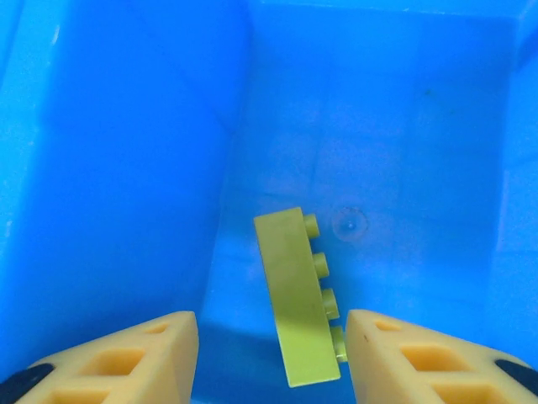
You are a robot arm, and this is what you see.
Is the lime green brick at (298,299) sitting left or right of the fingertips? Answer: right
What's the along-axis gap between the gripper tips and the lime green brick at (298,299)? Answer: 1 in
